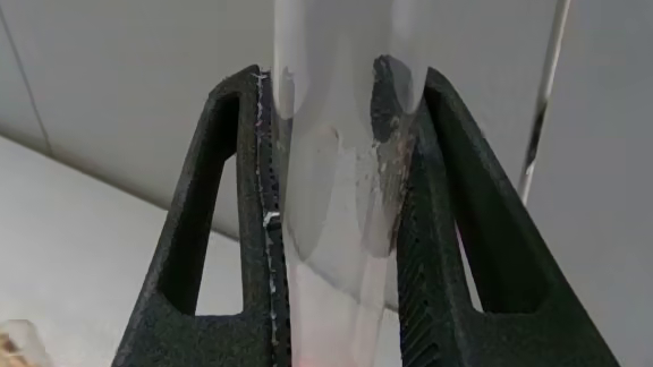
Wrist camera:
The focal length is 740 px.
is the spot at (75, 282) nearer to camera compared to the spot at (625, 347)

no

Hey, which is nearer the camera, the spot at (524, 191) or the spot at (134, 35)? Use a full sentence.

Weighing the spot at (524, 191) against the spot at (134, 35) for camera distance, the nearer is the spot at (524, 191).

How much farther from the camera is the spot at (31, 240) than the spot at (532, 190)? Round it. Use a full sentence.

Subtracting the depth of the spot at (532, 190) from that of the spot at (31, 240) gives 7 in.

What's the depth of the spot at (69, 296) in this frame? Round it. Use a full sentence.

The distance between the lens and the spot at (69, 296) is 21 in.

What's the 3D distance the spot at (134, 35) to the spot at (75, 282)? Round it. Use a full sentence.

From the spot at (134, 35) to the spot at (75, 282) it is 8 in.

I want to know how far the spot at (31, 240) is from the spot at (524, 191). Round it. Reply in plain English.

Straight-line distance, the spot at (31, 240) to the spot at (524, 191): 15 in.

